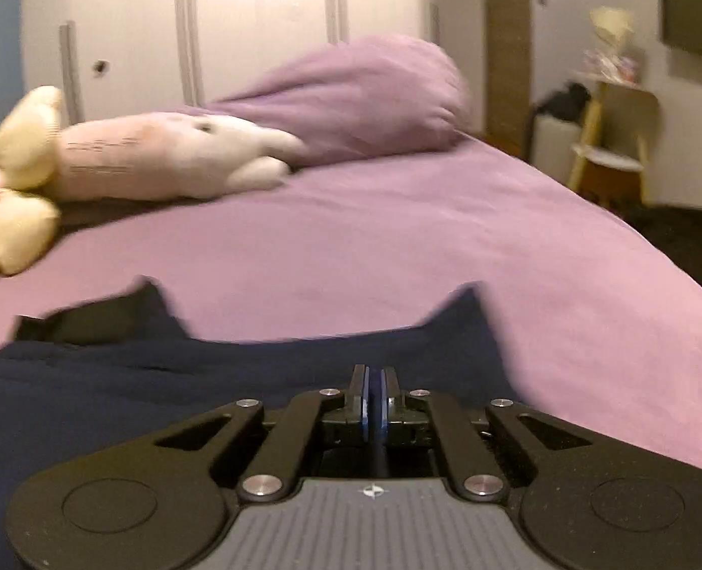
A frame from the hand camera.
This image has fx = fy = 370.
The actual distance between the surface at (160, 388) and the surface at (624, 47) is close to 207 centimetres.
Straight-line distance, the surface at (244, 194) to the surface at (562, 282): 45 centimetres.
The distance between the camera and the surface at (244, 194) comes out to 54 centimetres.
Of the surface at (160, 388) and the surface at (392, 254), the camera is farther from the surface at (392, 254).
In terms of distance to the camera, between the surface at (562, 282) and the surface at (361, 8) the larger belongs to the surface at (361, 8).
The actual distance between the surface at (183, 152) and the surface at (361, 8) is close to 164 centimetres.
The estimated depth of the surface at (183, 152) from the camera is 51 centimetres.
